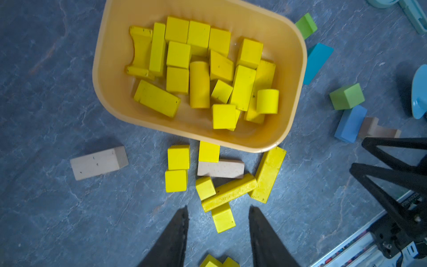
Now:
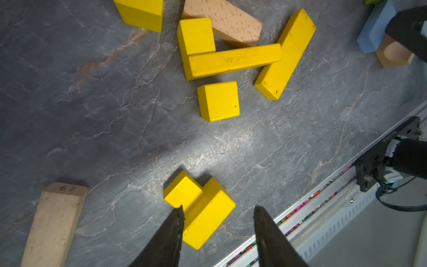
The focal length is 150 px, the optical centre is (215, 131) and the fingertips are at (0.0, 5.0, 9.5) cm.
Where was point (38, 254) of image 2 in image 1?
out of view
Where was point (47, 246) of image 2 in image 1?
out of view
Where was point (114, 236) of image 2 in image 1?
out of view
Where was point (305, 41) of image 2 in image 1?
[279, 161]
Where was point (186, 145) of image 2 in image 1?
[209, 238]
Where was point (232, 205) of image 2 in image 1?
out of view
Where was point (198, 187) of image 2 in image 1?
[218, 265]
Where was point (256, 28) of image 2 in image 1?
[241, 168]
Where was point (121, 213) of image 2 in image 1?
out of view
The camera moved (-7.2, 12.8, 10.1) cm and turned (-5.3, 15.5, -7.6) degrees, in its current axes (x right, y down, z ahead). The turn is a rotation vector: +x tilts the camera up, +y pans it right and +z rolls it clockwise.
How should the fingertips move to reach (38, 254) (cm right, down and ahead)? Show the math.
Match in image 1: out of view, so can't triangulate
Estimated depth: about 12.1 cm
Right of the camera: about -14.3 cm
Down from the camera: about 9.3 cm
From the fingertips = (right, down, depth) - fingertips = (-14.3, 9.3, 12.1) - (0.0, 5.0, 9.5) = (-14.3, 4.3, 2.6) cm
Between the fingers? no
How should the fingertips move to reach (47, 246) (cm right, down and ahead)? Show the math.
Match in image 1: out of view, so can't triangulate
Estimated depth: about 12.2 cm
Right of the camera: about -13.7 cm
Down from the camera: about 8.8 cm
From the fingertips = (right, down, depth) - fingertips = (-13.7, 8.8, 12.2) - (0.0, 5.0, 9.5) = (-13.7, 3.8, 2.7) cm
Between the fingers? no
